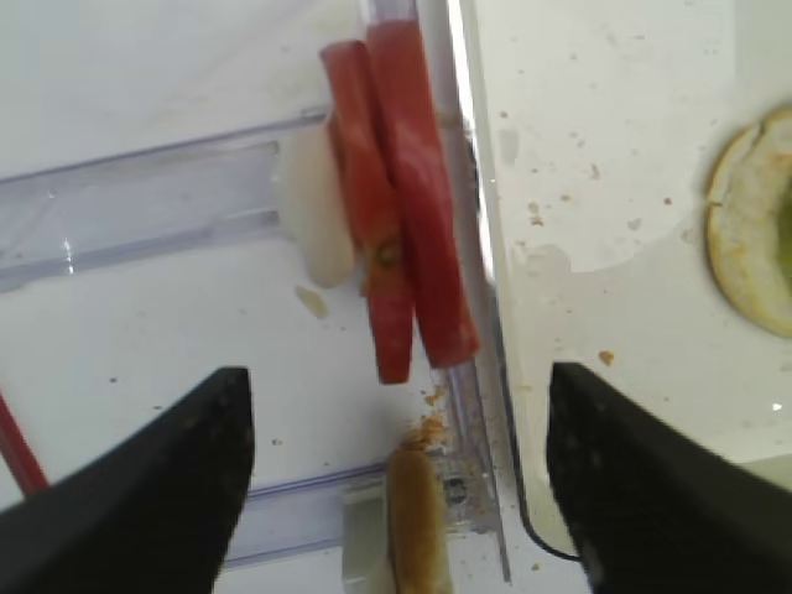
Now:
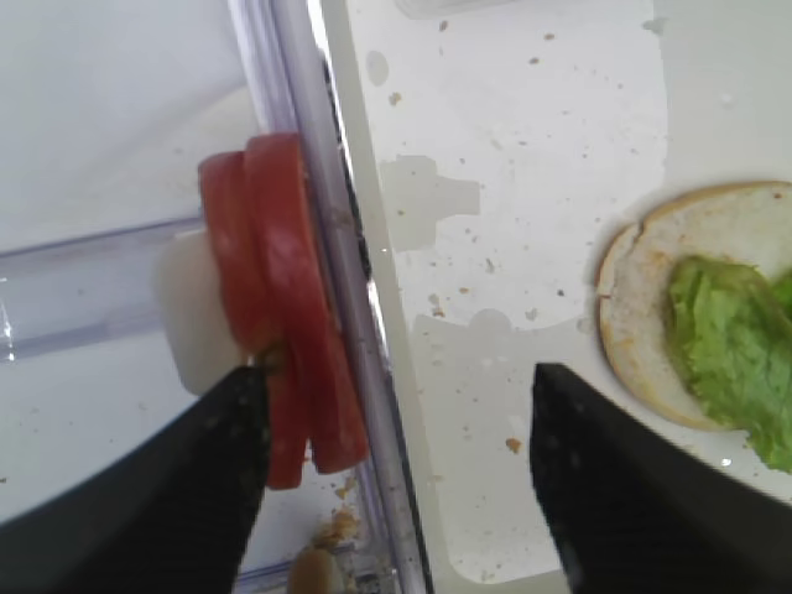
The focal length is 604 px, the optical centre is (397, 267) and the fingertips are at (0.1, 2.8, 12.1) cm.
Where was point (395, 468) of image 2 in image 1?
[486, 377]
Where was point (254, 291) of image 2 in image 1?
[379, 181]
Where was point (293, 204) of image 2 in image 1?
[421, 91]
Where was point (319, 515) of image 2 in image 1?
[409, 420]
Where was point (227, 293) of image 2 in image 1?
[349, 185]
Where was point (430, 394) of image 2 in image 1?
[523, 305]
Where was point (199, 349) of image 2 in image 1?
[320, 242]
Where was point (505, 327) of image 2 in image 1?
[606, 237]
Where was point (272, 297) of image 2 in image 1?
[397, 187]
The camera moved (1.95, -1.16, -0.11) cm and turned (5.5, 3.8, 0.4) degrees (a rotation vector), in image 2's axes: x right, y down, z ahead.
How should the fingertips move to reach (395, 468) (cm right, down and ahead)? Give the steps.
Same point in image 1: (486, 377)
Lens distortion: small
With the camera's turn undone = (486, 377) rotated by (-5.5, -3.8, -0.4) degrees = (448, 437)
Shift in x = 448 - 395 = 53 px
Pixels from centre = 448 - 397 = 51 px
Depth = (focal length · move right - pixels from centre · move ahead) / shift = (604 · 1.95 - 51 · (-0.11)) / 53 = (1177.8 - (-5.61)) / 53 = 1183.41 / 53 = 22.3 cm
Right of the camera = (x - centre x) · depth / focal length = (395 - 397) · 22.3 / 604 = -0.1 cm
Down from the camera = (y - centre y) · depth / focal length = (468 - 267) · 22.3 / 604 = 7.4 cm
From the fingertips = (right, down, depth) - fingertips = (-0.1, 7.4, 22.3) - (0.1, 2.8, 12.1) = (-0.2, 4.6, 10.2) cm
Between the fingers? no
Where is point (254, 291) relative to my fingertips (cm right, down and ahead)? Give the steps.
Same point in image 1: (379, 181)
Lens distortion: small
With the camera's turn undone = (379, 181) rotated by (-5.5, -3.8, -0.4) degrees = (339, 240)
Shift in x = 339 - 254 = 85 px
Pixels from centre = 339 - 397 = -58 px
Depth = (focal length · move right - pixels from centre · move ahead) / shift = (604 · 1.95 - (-58) · (-0.11)) / 85 = (1177.8 - 6.38) / 85 = 1171.42 / 85 = 13.8 cm
Right of the camera = (x - centre x) · depth / focal length = (254 - 397) · 13.8 / 604 = -3.3 cm
Down from the camera = (y - centre y) · depth / focal length = (291 - 267) · 13.8 / 604 = 0.5 cm
From the fingertips = (right, down, depth) - fingertips = (-3.3, 0.5, 13.8) - (0.1, 2.8, 12.1) = (-3.4, -2.3, 1.7) cm
Between the fingers? no
